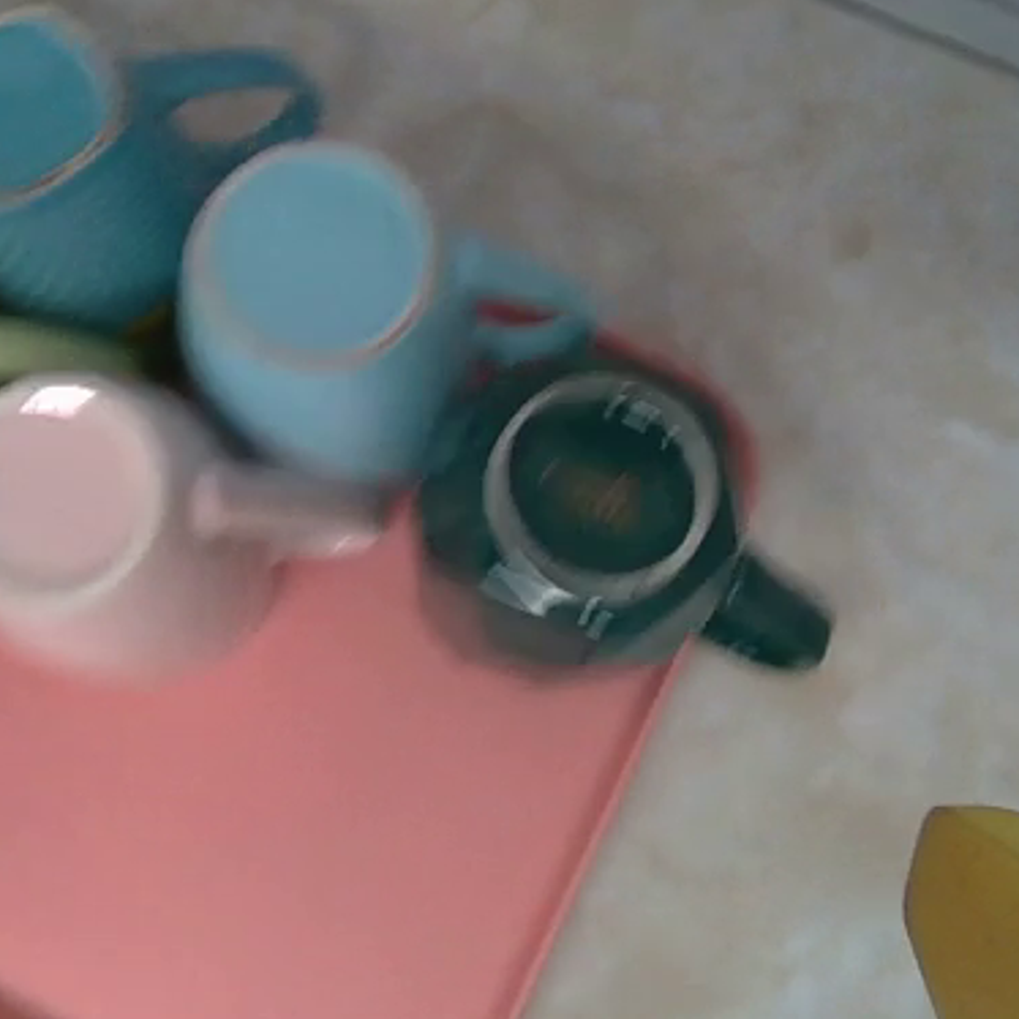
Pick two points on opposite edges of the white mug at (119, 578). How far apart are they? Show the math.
True size ~ 6.7 cm
Endpoints: (75, 669), (198, 417)
Size in the image = sqrt((198 - 75)**2 + (669 - 417)**2) = 280 px
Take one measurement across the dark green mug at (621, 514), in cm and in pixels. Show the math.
True size ~ 6.5 cm
Endpoints: (620, 357), (623, 662)
Size in the image = sqrt((623 - 620)**2 + (662 - 357)**2) = 305 px
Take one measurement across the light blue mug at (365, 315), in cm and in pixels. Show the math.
True size ~ 7.0 cm
Endpoints: (274, 456), (429, 219)
Size in the image = sqrt((429 - 274)**2 + (456 - 219)**2) = 283 px
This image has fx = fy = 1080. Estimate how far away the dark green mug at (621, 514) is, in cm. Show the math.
Depth = focal length * true size / size in the image = 1080 * 6.5 / 305 = 23.0 cm
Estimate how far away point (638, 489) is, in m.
0.223
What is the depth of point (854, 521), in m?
0.336
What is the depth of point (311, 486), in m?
0.278
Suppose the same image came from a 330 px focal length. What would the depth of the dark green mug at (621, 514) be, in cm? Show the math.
Depth = focal length * true size / size in the image = 330 * 6.5 / 305 = 7.0 cm
